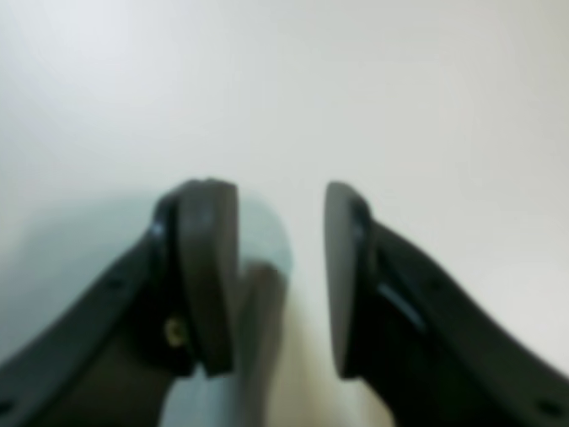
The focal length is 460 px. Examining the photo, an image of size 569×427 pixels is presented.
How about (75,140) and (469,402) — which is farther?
(75,140)

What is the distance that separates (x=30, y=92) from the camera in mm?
146

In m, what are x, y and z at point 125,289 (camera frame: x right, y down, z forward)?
(-0.028, 0.014, 0.081)

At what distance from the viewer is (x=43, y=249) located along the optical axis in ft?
0.450

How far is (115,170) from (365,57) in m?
0.087

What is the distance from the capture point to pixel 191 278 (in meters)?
0.085

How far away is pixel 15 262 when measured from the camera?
136mm

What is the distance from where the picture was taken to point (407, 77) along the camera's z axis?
154mm

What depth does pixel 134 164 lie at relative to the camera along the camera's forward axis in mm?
144

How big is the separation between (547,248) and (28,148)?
0.165 m

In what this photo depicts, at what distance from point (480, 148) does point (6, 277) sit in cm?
15.2

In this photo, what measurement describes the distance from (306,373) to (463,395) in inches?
3.11

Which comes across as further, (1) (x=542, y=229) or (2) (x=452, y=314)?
(1) (x=542, y=229)

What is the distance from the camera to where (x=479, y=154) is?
0.496ft

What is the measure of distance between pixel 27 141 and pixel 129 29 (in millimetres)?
48

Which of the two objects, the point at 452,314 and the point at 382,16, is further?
the point at 382,16

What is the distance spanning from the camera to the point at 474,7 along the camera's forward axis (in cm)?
16.0

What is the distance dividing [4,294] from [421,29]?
0.155m

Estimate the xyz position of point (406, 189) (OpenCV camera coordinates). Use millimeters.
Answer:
(38, -7, 147)

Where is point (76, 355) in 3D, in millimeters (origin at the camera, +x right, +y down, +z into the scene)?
(-30, 21, 65)

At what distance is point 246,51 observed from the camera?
15.3 cm
